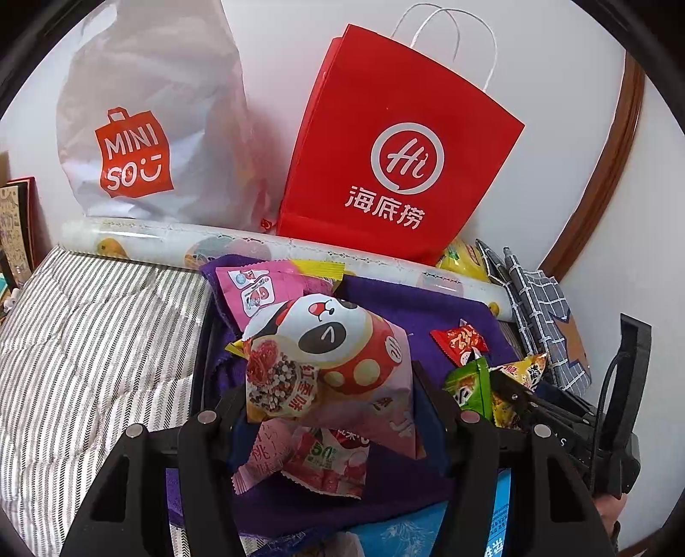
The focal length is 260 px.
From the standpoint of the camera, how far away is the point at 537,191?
41.4 cm

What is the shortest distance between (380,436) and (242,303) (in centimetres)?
12.8

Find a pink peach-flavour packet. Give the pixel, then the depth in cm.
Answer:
(300,465), 12.1 cm

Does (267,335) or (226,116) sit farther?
(226,116)

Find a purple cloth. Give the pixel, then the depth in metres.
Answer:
[411,309], 0.289 metres

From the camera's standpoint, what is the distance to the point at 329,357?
0.083 meters

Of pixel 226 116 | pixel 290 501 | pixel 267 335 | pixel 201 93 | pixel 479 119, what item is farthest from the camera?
pixel 479 119

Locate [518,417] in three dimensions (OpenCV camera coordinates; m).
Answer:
(0.150, 0.100, 0.164)

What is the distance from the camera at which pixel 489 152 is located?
23.2cm

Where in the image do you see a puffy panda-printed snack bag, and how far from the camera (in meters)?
(330,360), 0.082 meters

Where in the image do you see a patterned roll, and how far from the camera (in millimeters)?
(171, 244), 204 millimeters

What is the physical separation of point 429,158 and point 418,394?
25.2 cm

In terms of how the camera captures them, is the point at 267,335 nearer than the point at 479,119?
Yes

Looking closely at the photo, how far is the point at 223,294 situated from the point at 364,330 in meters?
0.129

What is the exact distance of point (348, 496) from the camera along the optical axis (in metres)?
0.129

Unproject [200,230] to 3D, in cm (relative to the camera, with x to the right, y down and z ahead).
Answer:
(-12.8, -6.3, 21.6)

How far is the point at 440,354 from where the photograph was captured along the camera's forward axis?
10.42 inches

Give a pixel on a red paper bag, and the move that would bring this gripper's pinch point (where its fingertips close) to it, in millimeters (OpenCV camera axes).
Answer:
(398,159), offset (64, -181, 115)

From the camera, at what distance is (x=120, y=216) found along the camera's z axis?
0.632ft

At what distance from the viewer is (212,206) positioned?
229mm

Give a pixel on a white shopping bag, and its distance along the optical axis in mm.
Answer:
[141,129], 143 mm

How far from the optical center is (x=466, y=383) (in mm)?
183

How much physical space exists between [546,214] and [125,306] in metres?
0.766
